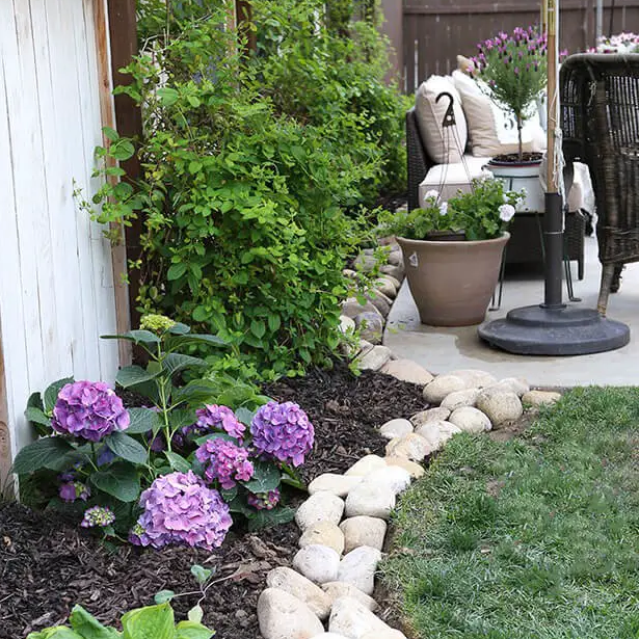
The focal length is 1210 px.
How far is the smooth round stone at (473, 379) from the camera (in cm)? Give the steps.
Edges: (455, 379), (495, 377)
Actual size ≈ 15.8 cm
Apparent size = √((495 − 455)² + (379 − 377)²) = 40 px
Distance from the camera = focal length × actual size / apparent size = 1210 × 15.8 / 40 = 477.9 cm
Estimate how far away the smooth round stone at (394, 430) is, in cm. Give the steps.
Edges: (379, 432), (412, 425)
Actual size ≈ 12.1 cm
Apparent size = √((412 − 379)² + (432 − 425)²) = 34 px
Distance from the camera = focal length × actual size / apparent size = 1210 × 12.1 / 34 = 430.6 cm
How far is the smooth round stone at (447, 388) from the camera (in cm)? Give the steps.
Edges: (424, 399), (462, 376)
Actual size ≈ 17.5 cm
Apparent size = √((462 − 424)² + (399 − 376)²) = 44 px
Distance from the camera = focal length × actual size / apparent size = 1210 × 17.5 / 44 = 481.2 cm
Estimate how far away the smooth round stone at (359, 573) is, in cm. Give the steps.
Edges: (374, 548), (363, 593)
Actual size ≈ 12.6 cm
Apparent size = √((374 − 363)² + (593 − 548)²) = 46 px
Distance from the camera = focal length × actual size / apparent size = 1210 × 12.6 / 46 = 331.4 cm
